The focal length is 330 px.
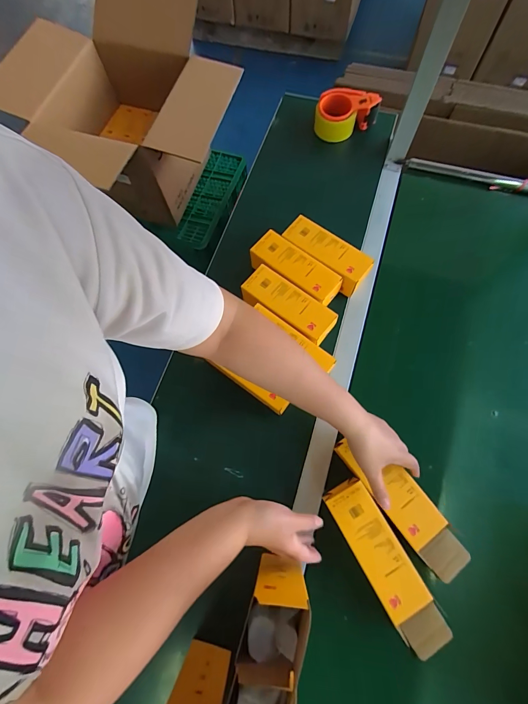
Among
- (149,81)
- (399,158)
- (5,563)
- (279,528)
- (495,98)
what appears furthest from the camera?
(149,81)

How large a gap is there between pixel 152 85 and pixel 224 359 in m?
1.16

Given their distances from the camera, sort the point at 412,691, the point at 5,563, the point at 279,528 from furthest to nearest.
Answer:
1. the point at 412,691
2. the point at 279,528
3. the point at 5,563

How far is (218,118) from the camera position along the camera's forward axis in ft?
3.63

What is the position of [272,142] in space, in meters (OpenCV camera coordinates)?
(0.023, -0.534, 0.833)

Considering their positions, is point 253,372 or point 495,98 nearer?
point 253,372

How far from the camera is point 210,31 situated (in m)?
2.10

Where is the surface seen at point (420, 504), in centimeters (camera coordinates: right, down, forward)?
(23.0, 22.6, 48.0)

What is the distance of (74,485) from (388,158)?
0.88m

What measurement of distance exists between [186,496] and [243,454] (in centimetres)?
11.5

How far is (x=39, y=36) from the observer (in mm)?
1080

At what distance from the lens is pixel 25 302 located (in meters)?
0.19

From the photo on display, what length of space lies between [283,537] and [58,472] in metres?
0.29

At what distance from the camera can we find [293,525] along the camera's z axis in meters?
0.41

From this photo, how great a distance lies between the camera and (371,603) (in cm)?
48.4

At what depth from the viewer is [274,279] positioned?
2.000ft

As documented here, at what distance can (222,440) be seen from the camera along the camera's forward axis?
0.57m

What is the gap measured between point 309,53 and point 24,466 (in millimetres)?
2619

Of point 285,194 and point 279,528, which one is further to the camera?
point 285,194

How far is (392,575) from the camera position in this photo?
452 mm

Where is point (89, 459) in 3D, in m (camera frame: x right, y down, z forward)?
(-0.117, 0.073, 0.220)

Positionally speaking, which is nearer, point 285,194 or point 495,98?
point 285,194

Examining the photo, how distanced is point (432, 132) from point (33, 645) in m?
1.36
